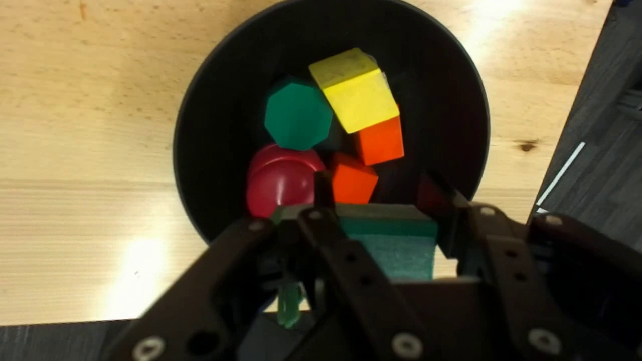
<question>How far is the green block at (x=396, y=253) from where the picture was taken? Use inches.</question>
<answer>About 6 inches from the camera.</answer>
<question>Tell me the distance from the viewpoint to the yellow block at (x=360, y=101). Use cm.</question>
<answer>Depth: 21 centimeters.</answer>
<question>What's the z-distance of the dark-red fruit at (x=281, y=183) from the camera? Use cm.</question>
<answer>21 centimeters.</answer>
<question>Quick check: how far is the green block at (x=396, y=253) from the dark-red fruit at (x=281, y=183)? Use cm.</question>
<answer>Around 9 centimeters, point to point.</answer>
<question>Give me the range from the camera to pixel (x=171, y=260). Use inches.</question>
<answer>It's 11 inches away.</answer>
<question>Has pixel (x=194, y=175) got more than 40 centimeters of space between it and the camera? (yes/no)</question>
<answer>No</answer>
